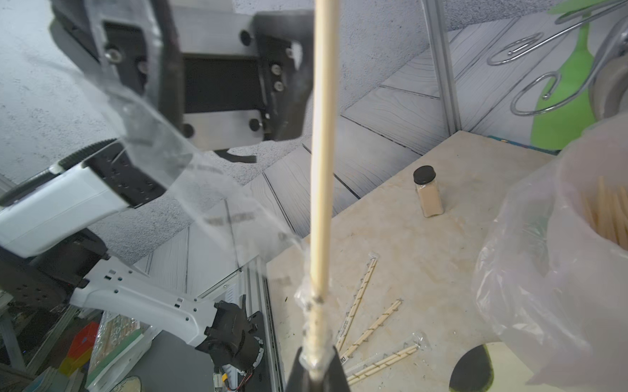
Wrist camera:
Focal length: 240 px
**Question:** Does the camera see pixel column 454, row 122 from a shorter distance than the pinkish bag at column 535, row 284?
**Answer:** no

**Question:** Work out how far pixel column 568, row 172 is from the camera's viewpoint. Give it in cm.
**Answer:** 19.7

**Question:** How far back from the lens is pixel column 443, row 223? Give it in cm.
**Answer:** 50.4

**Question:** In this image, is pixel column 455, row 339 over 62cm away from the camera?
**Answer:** no

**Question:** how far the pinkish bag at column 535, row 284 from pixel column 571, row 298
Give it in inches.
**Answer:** 0.8

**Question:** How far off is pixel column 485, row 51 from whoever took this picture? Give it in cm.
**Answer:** 55.2

